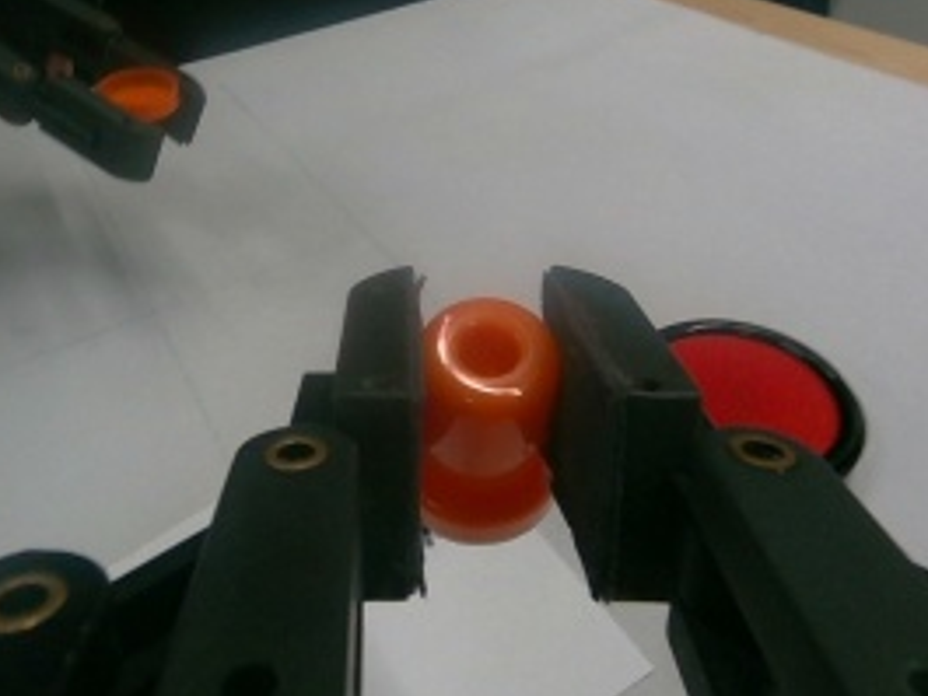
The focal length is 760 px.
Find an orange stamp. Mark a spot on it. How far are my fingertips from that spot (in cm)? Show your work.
Where the fingertips would meet: at (475, 334), depth ≈ 11.2 cm
Orange stamp: at (488, 396), depth ≈ 8.2 cm
Ahead = object depth - fingertip depth = 8.2 - 11.2 = -3.0 cm
Right of the fingertips ≈ -0.1 cm
Down from the fingertips ≈ 0.5 cm
Straight-line distance = sqrt(ahead^2 + right^2 + down^2) = sqrt((-3.0)^2 + (-0.1)^2 + 0.5^2) = 3.0 cm
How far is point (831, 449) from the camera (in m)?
0.20
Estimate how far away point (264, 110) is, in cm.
43.2
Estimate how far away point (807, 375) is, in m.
0.22
